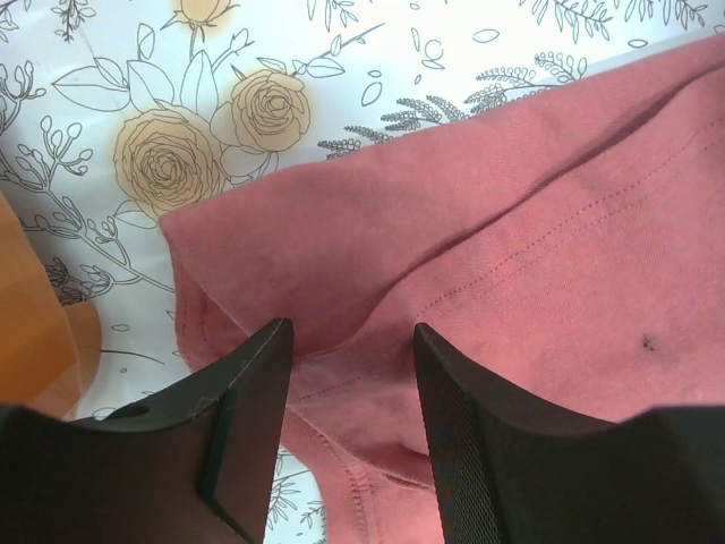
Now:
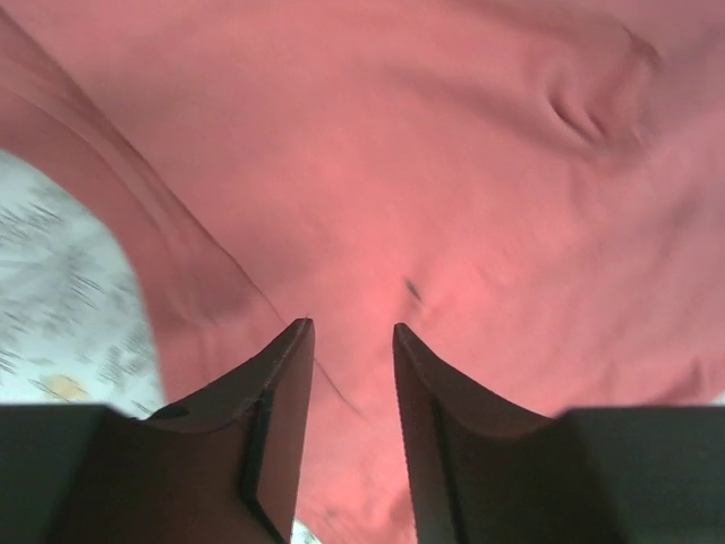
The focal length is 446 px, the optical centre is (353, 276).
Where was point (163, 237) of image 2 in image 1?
[357, 480]
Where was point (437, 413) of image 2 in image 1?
on the gripper
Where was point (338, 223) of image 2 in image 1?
hidden
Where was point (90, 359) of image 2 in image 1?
out of view
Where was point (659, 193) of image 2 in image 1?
out of view
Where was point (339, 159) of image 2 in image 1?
hidden
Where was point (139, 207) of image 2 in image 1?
[343, 458]
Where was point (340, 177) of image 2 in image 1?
hidden
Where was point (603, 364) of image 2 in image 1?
out of view
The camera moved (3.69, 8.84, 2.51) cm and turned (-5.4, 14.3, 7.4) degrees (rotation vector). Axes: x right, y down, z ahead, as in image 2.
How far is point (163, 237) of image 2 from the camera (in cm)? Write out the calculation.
Match in image 1: (357, 480)
Lens distortion: small
With the camera's turn undone = (357, 480) rotated by (5.4, -14.3, -7.4) degrees = (269, 440)
Shift in y = 440 − 237 = 203 px
Pixels from centre = 440 − 276 = 164 px
Depth = (focal length × move down − pixels from centre × move ahead) / shift = (446 × 8.84 − 164 × 2.51) / 203 = (3942.64 − 411.64) / 203 = 3531 / 203 = 17.4 cm
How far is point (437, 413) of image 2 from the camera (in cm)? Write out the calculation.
Match in image 1: it moves with the camera, so can't triangulate
Estimated depth ≈ 7.5 cm
